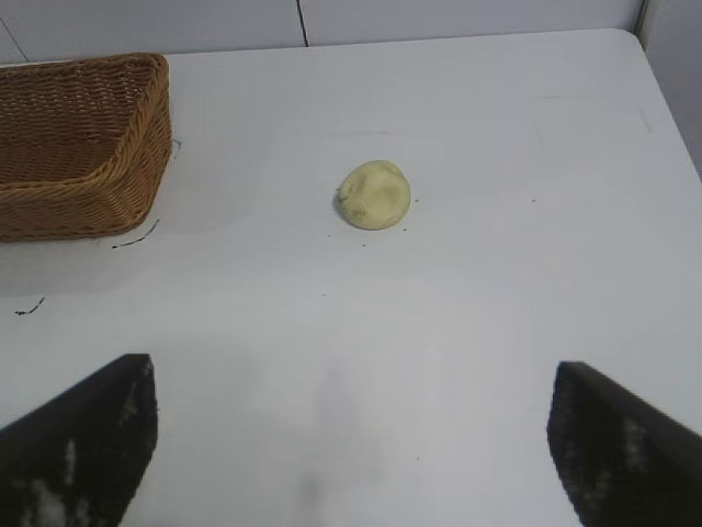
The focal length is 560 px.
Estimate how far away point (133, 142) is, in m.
0.468
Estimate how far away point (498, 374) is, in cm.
39.4
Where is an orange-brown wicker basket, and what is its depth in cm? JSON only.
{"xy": [66, 198], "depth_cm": 44.6}
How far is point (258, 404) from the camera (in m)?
0.397
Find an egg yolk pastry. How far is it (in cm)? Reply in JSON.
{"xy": [373, 194], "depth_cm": 48.0}
